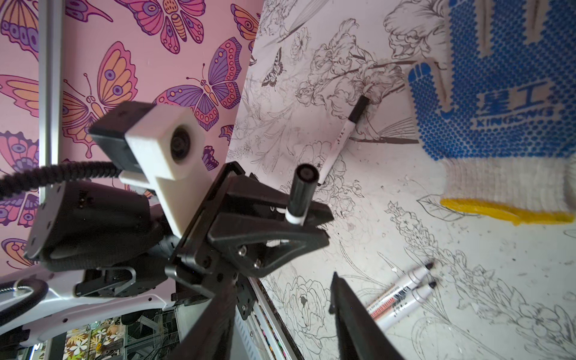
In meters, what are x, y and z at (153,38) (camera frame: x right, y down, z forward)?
(-0.309, -0.308, 0.488)

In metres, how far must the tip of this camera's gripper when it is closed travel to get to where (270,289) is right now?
0.357

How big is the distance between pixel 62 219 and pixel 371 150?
0.303 m

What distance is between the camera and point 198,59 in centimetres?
55.4

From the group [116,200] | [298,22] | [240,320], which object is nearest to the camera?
[116,200]

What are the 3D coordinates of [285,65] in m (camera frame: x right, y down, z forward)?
(0.006, -0.216, 0.428)

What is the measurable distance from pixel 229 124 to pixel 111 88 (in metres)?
0.302

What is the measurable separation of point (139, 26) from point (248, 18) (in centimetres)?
27.6

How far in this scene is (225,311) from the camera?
78mm

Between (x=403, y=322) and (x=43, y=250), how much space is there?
324 mm

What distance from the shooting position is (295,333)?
34.8cm

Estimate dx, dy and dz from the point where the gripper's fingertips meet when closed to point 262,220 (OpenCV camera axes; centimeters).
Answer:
(-1.3, -2.1, 4.6)

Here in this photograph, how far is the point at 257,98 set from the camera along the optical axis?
505 mm

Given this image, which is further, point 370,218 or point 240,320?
point 240,320

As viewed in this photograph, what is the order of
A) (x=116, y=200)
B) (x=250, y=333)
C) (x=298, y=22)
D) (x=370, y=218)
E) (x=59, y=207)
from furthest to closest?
1. (x=250, y=333)
2. (x=298, y=22)
3. (x=370, y=218)
4. (x=116, y=200)
5. (x=59, y=207)

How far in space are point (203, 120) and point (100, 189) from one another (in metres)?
0.499

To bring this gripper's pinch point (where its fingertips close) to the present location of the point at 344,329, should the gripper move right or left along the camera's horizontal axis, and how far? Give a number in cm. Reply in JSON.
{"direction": "right", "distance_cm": 2.6}

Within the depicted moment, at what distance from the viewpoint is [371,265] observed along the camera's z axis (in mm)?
257

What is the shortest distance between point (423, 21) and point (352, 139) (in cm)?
14.5

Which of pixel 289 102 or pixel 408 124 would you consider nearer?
pixel 408 124

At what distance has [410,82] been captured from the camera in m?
0.234

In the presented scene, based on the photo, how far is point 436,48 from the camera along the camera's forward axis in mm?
220

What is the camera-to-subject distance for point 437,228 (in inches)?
8.20

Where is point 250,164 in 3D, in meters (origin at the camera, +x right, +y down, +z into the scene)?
(-0.081, -0.026, 0.511)

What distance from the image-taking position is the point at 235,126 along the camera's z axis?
0.591m

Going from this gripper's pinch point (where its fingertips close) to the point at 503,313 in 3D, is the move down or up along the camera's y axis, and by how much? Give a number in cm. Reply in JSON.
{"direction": "down", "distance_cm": 5.7}

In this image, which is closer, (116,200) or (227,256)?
(227,256)
